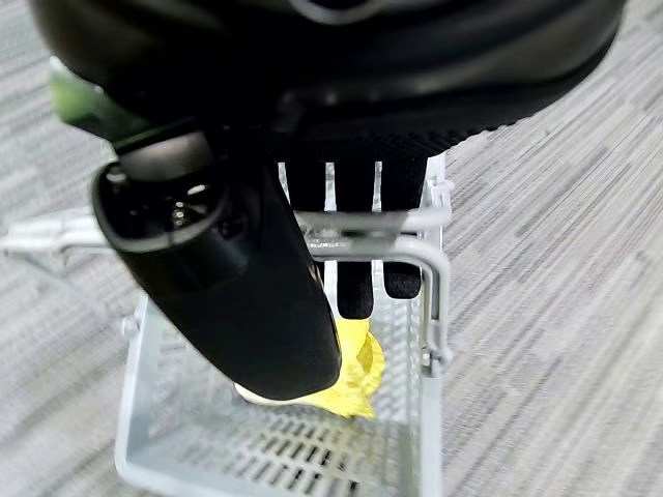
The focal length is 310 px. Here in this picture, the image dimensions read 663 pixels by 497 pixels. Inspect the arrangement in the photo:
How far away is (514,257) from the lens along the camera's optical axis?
0.722m

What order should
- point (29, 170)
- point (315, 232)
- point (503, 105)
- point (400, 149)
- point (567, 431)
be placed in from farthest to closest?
1. point (29, 170)
2. point (567, 431)
3. point (315, 232)
4. point (400, 149)
5. point (503, 105)

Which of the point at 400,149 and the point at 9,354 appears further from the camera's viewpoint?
the point at 9,354

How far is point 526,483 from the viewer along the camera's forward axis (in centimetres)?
51.9

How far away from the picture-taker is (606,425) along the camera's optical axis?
1.827ft

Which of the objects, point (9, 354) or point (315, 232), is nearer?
point (315, 232)

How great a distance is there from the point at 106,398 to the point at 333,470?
0.515 metres

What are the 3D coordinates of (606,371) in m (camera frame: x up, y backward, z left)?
(-0.217, -0.601, -0.533)

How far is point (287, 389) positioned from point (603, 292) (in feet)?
2.793

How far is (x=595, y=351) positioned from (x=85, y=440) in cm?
97.4

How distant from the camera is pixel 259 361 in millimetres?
77

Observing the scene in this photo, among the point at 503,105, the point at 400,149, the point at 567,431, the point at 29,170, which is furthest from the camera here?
the point at 29,170

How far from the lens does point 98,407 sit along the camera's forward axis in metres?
0.574

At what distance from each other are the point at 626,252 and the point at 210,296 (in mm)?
979

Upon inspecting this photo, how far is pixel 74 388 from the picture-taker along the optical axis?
0.589 m

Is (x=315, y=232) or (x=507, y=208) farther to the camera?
(x=507, y=208)

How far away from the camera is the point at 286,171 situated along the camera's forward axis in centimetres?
10.2

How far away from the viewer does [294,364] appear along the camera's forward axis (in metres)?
0.081

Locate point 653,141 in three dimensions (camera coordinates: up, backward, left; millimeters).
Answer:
(354, -920, -965)

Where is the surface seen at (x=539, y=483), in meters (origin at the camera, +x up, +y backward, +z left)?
(-0.375, -0.518, -0.348)

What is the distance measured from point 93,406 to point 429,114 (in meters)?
0.754

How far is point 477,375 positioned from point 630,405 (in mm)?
282

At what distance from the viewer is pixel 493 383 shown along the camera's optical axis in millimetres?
593
